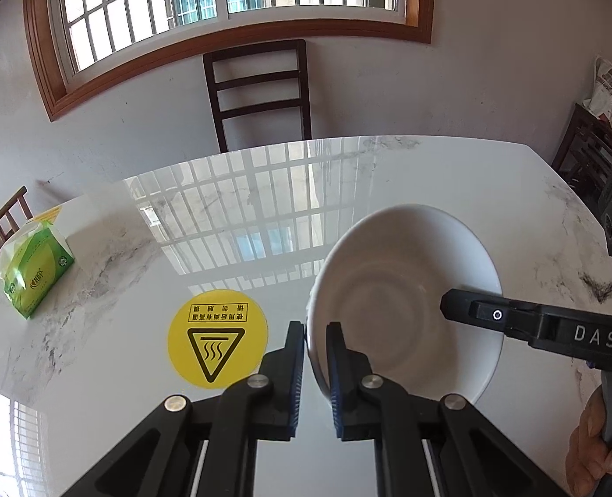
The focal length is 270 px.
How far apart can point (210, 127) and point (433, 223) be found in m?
0.952

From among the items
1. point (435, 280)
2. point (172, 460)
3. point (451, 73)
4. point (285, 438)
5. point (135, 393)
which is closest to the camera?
point (172, 460)

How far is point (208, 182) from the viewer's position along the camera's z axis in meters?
0.372

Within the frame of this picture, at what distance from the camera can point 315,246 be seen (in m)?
0.281

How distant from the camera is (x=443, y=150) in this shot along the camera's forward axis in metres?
0.412

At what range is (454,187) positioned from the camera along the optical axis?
340 millimetres

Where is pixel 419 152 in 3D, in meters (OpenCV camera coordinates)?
(0.189, -0.164, 0.404)

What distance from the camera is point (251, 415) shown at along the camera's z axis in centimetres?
6.3

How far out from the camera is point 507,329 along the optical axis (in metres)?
0.100

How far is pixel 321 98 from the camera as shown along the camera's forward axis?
88.6 centimetres

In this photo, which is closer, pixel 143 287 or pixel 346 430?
pixel 346 430

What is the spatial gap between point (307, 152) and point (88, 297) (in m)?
0.380

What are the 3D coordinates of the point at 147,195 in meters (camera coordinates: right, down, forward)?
(-0.250, -0.085, 0.367)

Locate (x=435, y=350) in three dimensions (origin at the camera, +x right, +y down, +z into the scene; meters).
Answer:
(0.078, 0.062, 0.142)

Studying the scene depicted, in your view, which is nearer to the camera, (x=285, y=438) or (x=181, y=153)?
(x=285, y=438)

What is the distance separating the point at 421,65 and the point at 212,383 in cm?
117.4

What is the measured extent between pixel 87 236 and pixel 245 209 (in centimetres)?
27.0

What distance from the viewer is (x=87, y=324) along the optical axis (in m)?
0.225

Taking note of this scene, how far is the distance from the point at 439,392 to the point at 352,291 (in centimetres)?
8.0

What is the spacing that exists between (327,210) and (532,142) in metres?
1.785

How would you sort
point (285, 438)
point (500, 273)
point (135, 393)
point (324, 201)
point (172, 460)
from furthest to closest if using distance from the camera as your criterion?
point (324, 201)
point (500, 273)
point (135, 393)
point (285, 438)
point (172, 460)

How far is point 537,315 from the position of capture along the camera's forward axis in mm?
80

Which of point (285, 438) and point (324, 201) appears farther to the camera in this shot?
point (324, 201)
